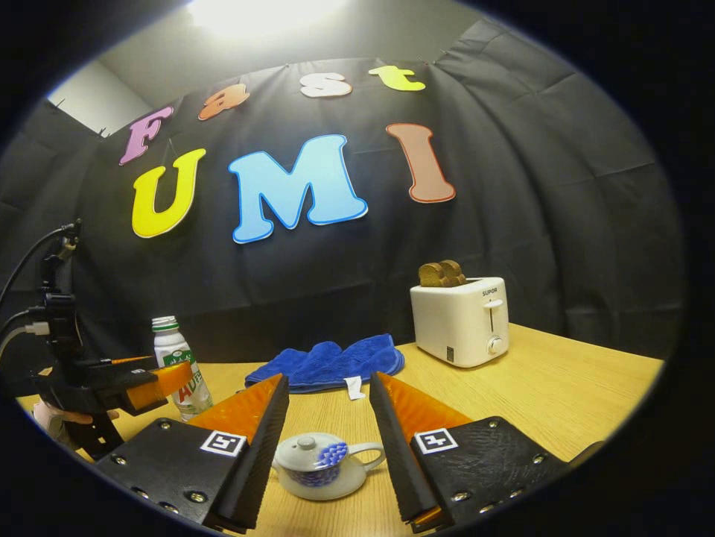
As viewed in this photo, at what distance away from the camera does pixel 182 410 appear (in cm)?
20.0

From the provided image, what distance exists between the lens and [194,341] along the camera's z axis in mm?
550

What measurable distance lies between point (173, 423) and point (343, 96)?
1.05 meters

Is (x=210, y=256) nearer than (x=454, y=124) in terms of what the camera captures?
Yes

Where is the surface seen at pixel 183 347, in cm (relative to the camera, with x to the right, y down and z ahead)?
(-21.9, 11.6, 22.9)

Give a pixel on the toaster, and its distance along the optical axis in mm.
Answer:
[459,320], 362 mm

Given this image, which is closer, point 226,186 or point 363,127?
point 226,186

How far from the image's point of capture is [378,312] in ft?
2.00

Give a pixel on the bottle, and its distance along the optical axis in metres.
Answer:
(169, 343), 0.215 metres

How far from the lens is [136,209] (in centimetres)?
54.2

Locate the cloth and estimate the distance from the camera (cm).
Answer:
[325,364], 41.8 cm

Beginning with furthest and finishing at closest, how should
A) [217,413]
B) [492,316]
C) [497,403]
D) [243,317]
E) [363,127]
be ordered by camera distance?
[363,127], [243,317], [492,316], [497,403], [217,413]

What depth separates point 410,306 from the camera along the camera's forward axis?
618 millimetres

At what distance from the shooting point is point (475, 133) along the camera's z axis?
0.65 metres

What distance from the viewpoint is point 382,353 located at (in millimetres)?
446

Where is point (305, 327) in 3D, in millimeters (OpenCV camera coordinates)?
(-131, 172, 587)

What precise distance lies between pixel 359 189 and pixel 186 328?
68.8 centimetres

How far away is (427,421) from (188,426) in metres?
0.10

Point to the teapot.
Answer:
(321, 466)

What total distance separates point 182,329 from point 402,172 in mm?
856

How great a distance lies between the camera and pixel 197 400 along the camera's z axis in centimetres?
21.3
